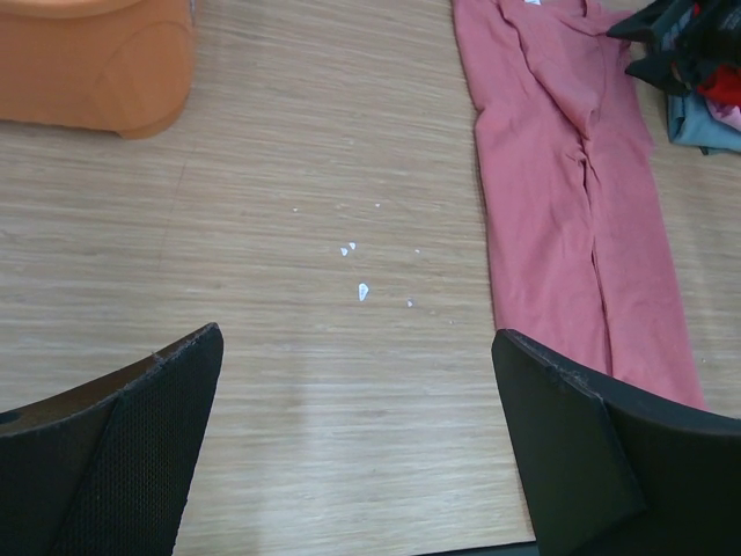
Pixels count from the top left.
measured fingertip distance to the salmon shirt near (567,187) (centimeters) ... 44.6
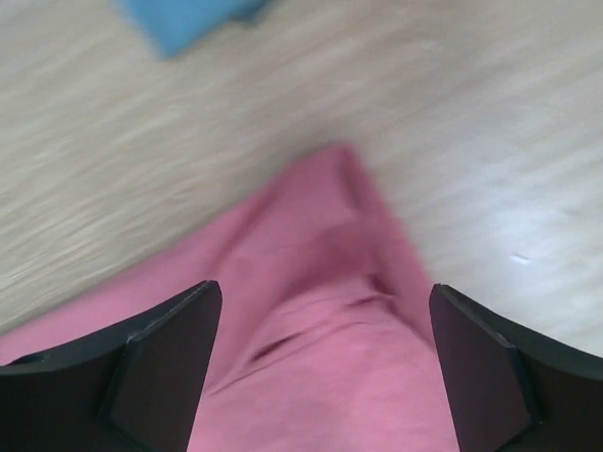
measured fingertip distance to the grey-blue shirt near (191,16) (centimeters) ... 18.2
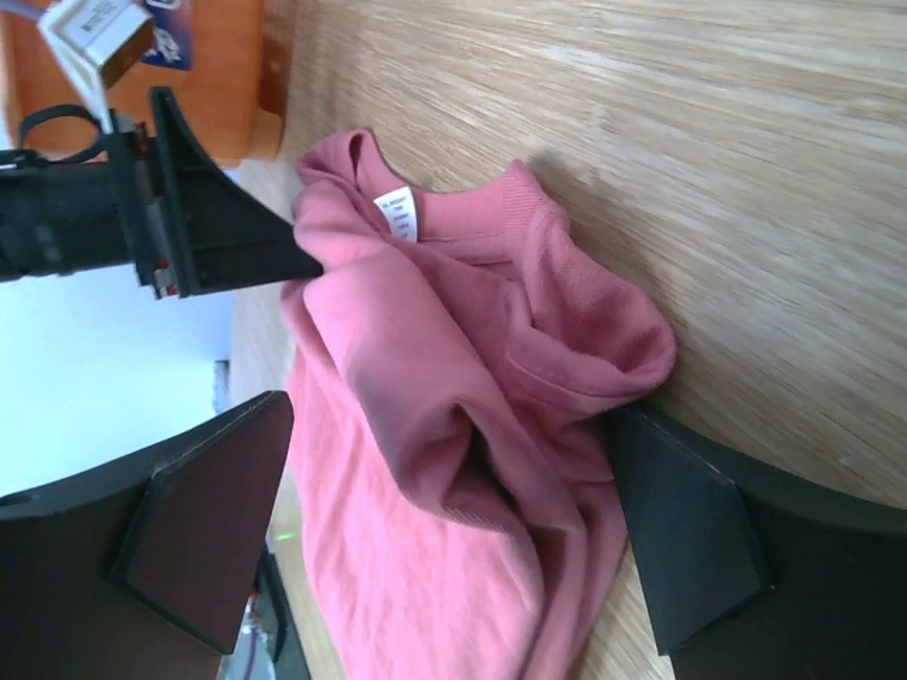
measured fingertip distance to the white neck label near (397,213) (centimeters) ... 10.7
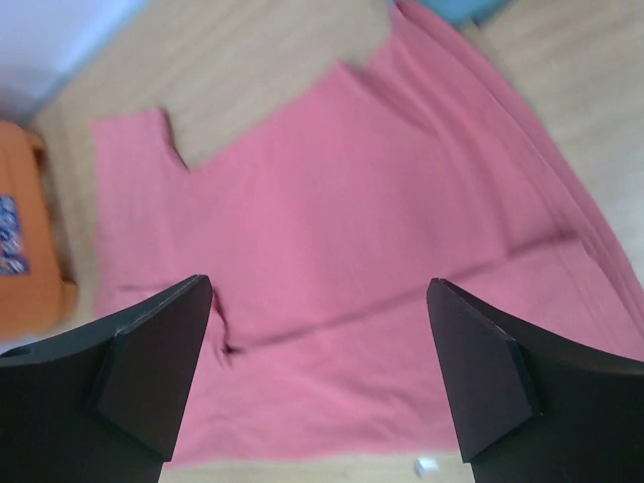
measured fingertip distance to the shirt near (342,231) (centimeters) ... 23.6
